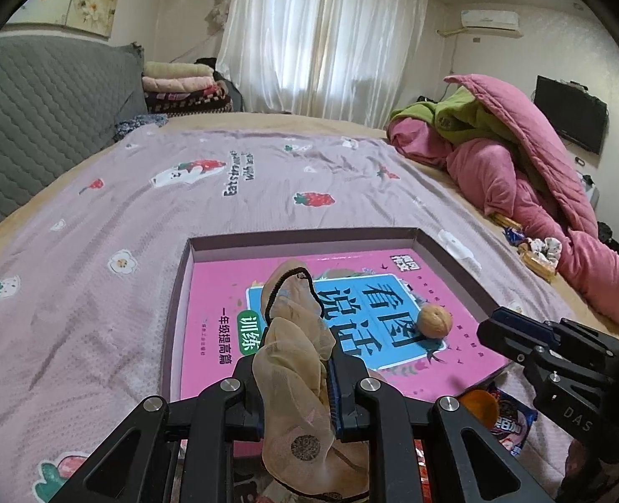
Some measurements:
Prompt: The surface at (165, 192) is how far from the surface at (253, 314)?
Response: roughly 30.2 cm

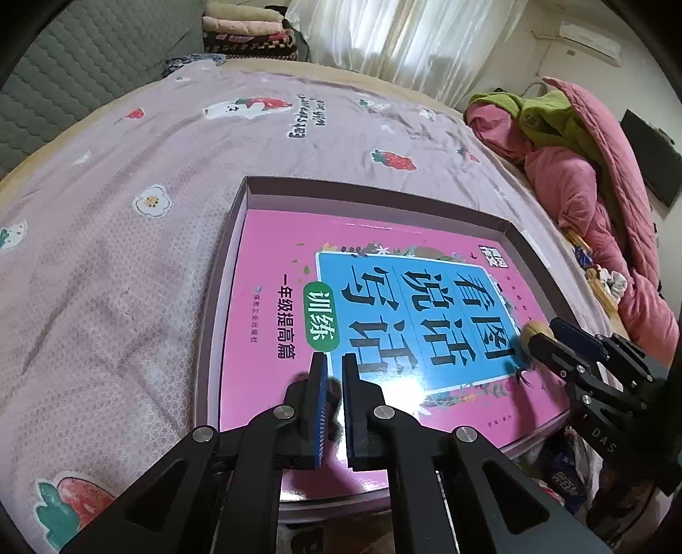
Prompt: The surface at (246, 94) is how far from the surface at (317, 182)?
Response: roughly 39.1 cm

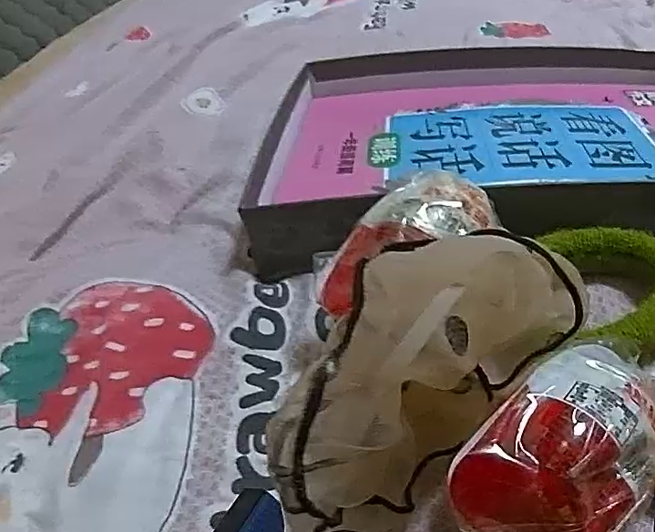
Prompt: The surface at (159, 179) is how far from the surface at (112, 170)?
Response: roughly 4.3 cm

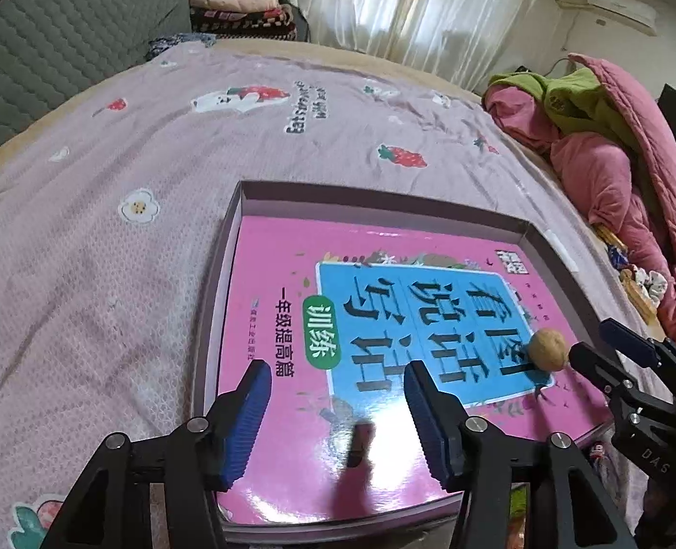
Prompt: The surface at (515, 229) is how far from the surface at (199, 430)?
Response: roughly 32.8 cm

